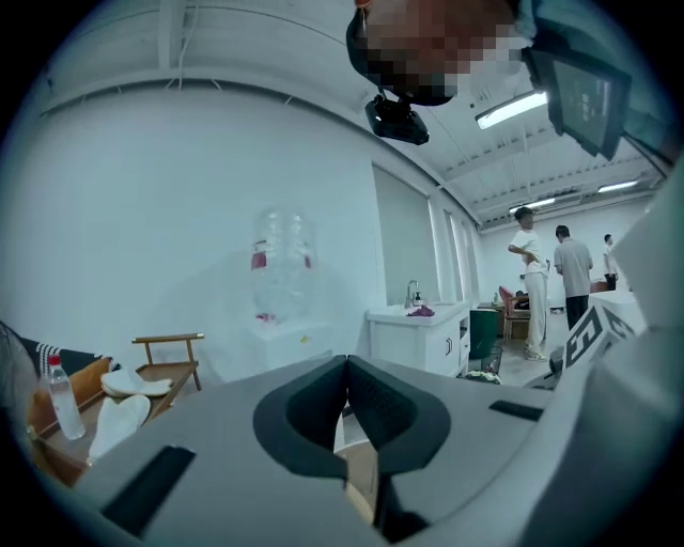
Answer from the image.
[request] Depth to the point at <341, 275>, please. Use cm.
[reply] 113.5 cm.
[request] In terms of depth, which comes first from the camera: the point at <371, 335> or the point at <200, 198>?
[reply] The point at <200, 198>.
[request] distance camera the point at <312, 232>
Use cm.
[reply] 69.7 cm.
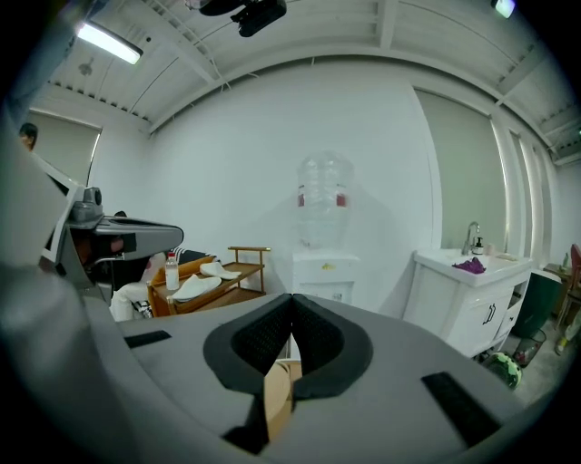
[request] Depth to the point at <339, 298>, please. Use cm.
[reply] 56.2 cm.
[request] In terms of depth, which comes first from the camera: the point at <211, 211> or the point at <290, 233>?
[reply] The point at <290, 233>.
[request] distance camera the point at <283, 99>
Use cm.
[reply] 100.6 cm.
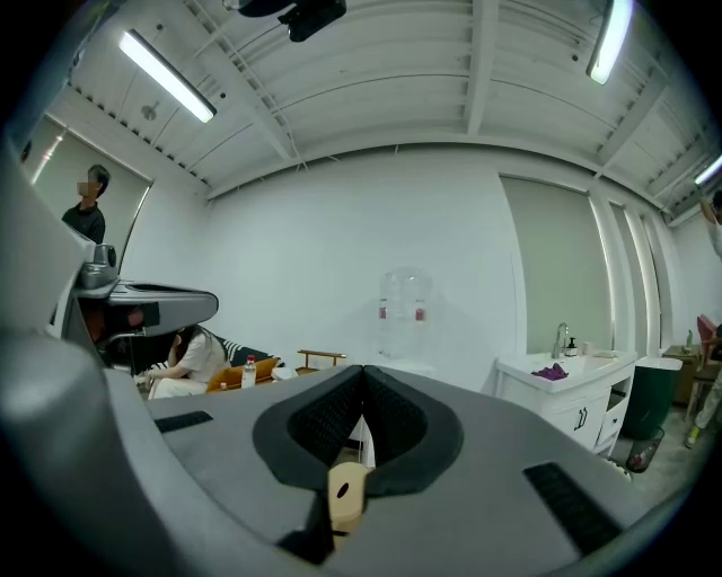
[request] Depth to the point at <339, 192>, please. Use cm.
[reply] 154.9 cm.
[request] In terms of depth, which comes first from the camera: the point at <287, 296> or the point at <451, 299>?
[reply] The point at <451, 299>.
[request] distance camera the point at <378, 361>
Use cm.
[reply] 81.3 cm.
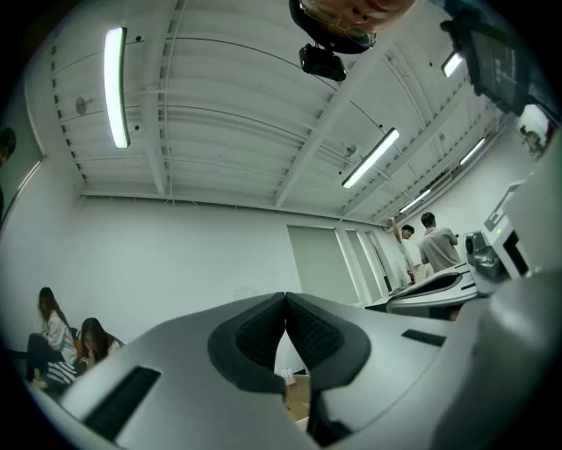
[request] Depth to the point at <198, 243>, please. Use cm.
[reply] 169.7 cm.
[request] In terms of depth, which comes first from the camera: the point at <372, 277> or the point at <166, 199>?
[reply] The point at <166, 199>.
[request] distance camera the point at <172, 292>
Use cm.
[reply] 123.1 cm.
